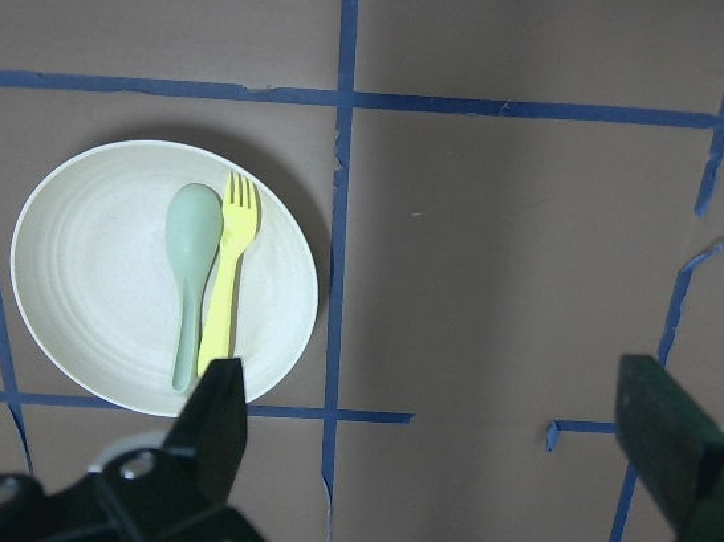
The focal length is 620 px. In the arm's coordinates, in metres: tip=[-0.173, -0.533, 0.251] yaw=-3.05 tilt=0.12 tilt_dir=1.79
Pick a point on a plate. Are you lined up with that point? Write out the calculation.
Plate: pixel (89, 282)
Where the gripper would land: (404, 155)
Error right in the picture: about -0.217 m
Error up in the picture: about -0.086 m
Picture right, in the arm's axes = (cos(yaw), sin(yaw)) = (cos(-3.05), sin(-3.05)) = (-0.996, -0.091)
Picture up, in the arm's axes = (-sin(yaw), cos(yaw)) = (0.091, -0.996)
Move = error right * picture right + error up * picture up = -0.217 * (-0.996, -0.091) + (-0.086) * (0.091, -0.996) = (0.208, 0.105) m
New position = tip + move = (-0.173, -0.533) + (0.208, 0.105) = (0.035, -0.428) m
Length of the move = sqrt(0.208^2 + 0.105^2) = 0.233 m
Lined up (within 0.02 m)? 0.233 >= 0.02, so no
